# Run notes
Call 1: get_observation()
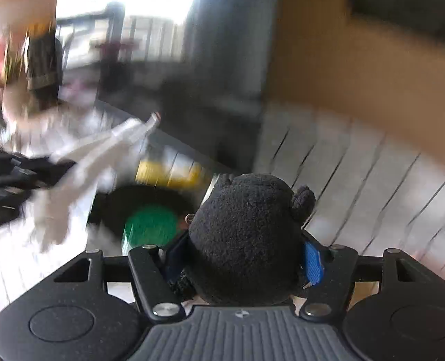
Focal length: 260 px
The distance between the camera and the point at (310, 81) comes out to 32.4cm.
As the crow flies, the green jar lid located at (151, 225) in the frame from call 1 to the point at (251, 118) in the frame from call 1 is 18.0cm.
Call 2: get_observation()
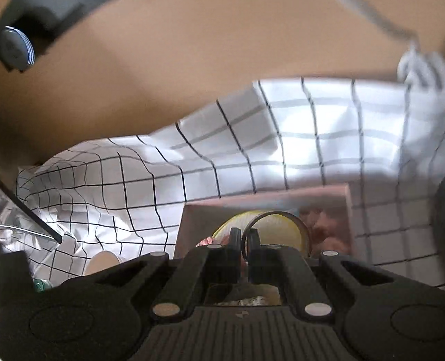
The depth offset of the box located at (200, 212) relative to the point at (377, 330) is 27.5cm.
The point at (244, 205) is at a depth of 29.8cm.
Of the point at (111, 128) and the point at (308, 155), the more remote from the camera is the point at (111, 128).
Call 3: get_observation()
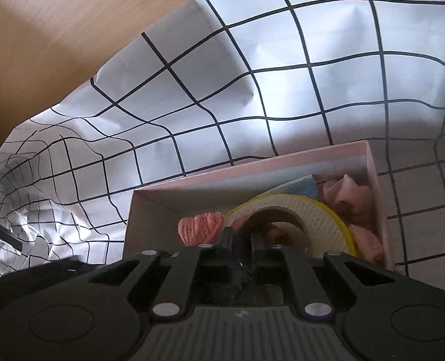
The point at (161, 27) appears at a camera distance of 14.0cm.
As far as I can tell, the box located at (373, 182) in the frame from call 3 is 14.0cm from the camera.
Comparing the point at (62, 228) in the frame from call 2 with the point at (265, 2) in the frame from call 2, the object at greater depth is the point at (62, 228) in the frame from call 2.
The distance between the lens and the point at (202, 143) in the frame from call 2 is 27.5cm.
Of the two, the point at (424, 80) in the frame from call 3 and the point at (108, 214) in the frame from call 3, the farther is the point at (108, 214) in the frame from call 3.
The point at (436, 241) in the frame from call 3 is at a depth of 14.3cm.
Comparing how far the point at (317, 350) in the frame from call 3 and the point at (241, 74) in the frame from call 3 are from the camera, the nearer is the point at (317, 350) in the frame from call 3.
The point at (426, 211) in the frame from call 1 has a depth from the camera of 25.8cm.
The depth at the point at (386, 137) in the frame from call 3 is 16.7cm.
